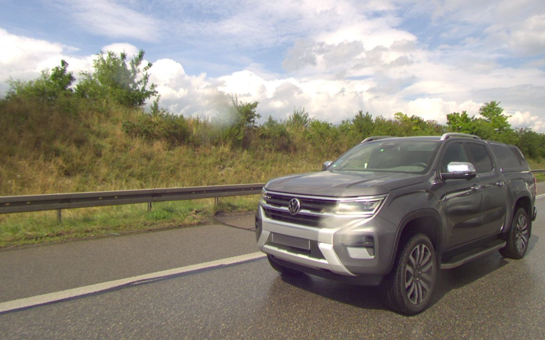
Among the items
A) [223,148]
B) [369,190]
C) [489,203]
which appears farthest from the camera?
[223,148]

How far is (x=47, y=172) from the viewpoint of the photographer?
11.7 metres

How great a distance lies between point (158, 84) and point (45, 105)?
5.71 m

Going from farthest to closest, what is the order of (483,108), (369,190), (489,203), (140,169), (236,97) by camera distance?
(483,108), (236,97), (140,169), (489,203), (369,190)

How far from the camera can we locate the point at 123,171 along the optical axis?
14222 millimetres

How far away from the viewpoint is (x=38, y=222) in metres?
7.48

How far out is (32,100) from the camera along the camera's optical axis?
49.8 ft

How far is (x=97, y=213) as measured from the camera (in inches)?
351

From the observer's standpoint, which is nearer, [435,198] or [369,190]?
[369,190]

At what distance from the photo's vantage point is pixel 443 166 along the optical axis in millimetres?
4409

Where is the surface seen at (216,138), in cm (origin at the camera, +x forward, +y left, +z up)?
(2023, 297, 162)

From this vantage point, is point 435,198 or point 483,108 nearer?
point 435,198

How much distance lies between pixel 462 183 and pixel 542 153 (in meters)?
64.6

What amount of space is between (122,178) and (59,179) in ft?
7.34

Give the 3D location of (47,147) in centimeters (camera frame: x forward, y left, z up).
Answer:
(1284, 763, 72)

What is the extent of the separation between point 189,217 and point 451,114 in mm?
43692

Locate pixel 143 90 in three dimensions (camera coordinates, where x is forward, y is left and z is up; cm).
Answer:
(1973, 671, 402)

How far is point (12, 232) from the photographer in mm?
6819

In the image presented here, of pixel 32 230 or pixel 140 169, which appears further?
pixel 140 169

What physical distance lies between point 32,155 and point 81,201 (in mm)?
6053

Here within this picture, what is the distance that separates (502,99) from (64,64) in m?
52.6

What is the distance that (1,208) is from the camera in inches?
267

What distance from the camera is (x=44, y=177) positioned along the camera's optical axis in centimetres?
1146
